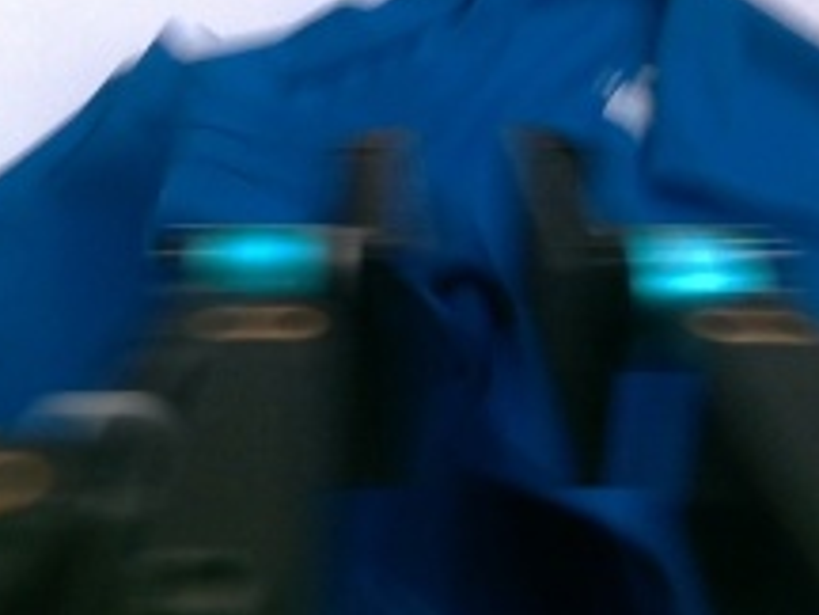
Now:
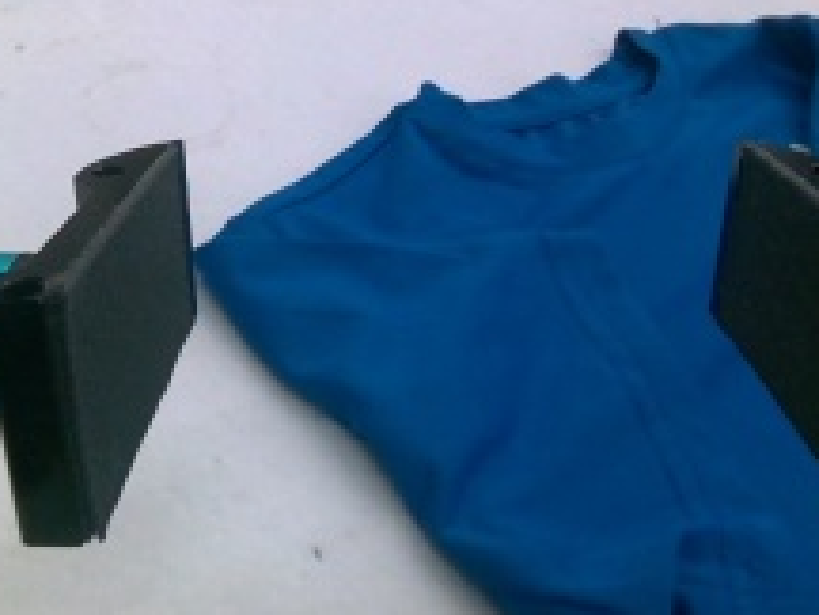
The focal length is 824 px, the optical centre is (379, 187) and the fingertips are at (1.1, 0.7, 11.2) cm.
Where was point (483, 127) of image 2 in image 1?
[224, 92]
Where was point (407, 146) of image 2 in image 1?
[115, 132]
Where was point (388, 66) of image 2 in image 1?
out of view
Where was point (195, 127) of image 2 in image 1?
out of view
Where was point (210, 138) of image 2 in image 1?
out of view
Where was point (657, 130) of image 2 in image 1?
[471, 65]
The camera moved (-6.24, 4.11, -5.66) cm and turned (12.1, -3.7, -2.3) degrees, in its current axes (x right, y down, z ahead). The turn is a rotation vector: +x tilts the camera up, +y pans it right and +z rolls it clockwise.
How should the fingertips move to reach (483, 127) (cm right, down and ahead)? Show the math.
Same point in image 1: (224, 92)
Lens distortion: small
Without the rotation = (224, 92) rotated by (-12.1, 3.7, 2.3) degrees = (279, 262)
Disparity in x = 279 - 483 = -204 px
Pixels from centre = 279 - 379 = -100 px
Depth = (focal length * move right - pixels from centre * move ahead) / disparity = (824 * (-6.24) - (-100) * (-5.66)) / (-204) = (-5141.76 - 566) / (-204) = -5707.76 / (-204) = 28.0 cm
Right of the camera = (x - centre x) * depth / focal length = (483 - 379) * 28.0 / 824 = 3.5 cm
Down from the camera = (y - centre y) * depth / focal length = (127 - 187) * 28.0 / 824 = -2.0 cm
From the fingertips = (right, down, depth) - fingertips = (3.5, -2.0, 28.0) - (1.1, 0.7, 11.2) = (2.4, -2.7, 16.8) cm
Would closing now pinch that exact spot? no
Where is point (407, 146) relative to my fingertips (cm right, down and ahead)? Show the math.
Same point in image 1: (115, 132)
Lens distortion: small
Without the rotation = (115, 132) rotated by (-12.1, 3.7, 2.3) degrees = (170, 297)
Disparity in x = 170 - 407 = -237 px
Pixels from centre = 170 - 379 = -209 px
Depth = (focal length * move right - pixels from centre * move ahead) / disparity = (824 * (-6.24) - (-209) * (-5.66)) / (-237) = (-5141.76 - 1182.94) / (-237) = -6324.7 / (-237) = 26.7 cm
Right of the camera = (x - centre x) * depth / focal length = (407 - 379) * 26.7 / 824 = 0.9 cm
Down from the camera = (y - centre y) * depth / focal length = (146 - 187) * 26.7 / 824 = -1.3 cm
From the fingertips = (right, down, depth) - fingertips = (0.9, -1.3, 26.7) - (1.1, 0.7, 11.2) = (-0.2, -2.0, 15.5) cm
Would closing now pinch that exact spot? no
